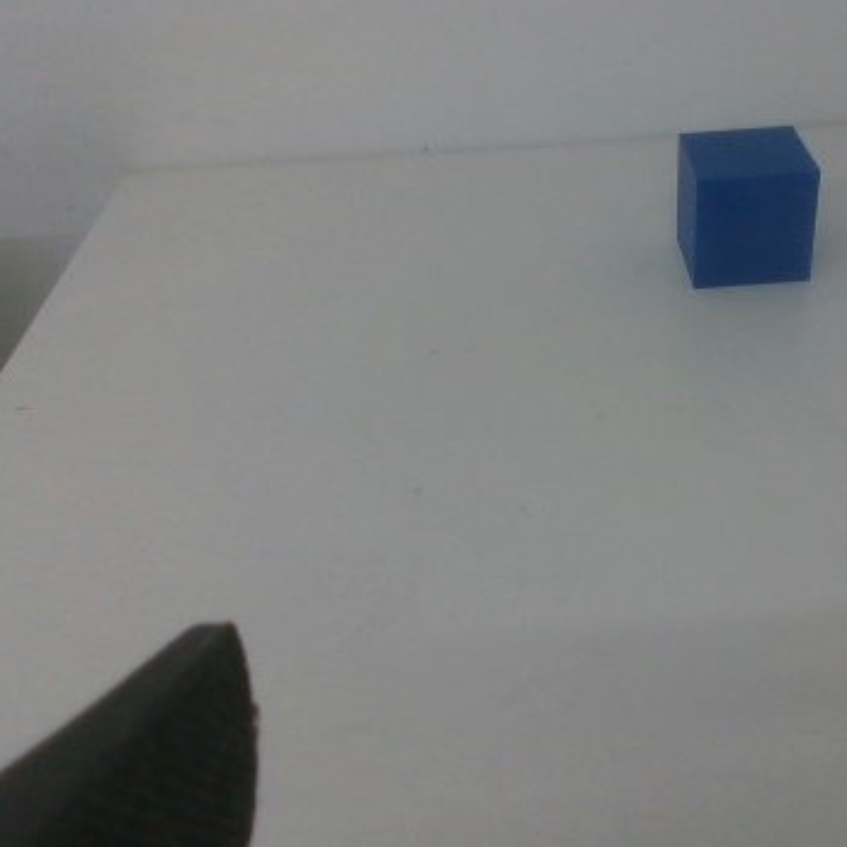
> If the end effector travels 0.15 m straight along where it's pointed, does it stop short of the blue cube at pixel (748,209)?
Yes.
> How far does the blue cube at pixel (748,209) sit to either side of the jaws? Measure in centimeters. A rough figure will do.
My estimate is 7 cm right.
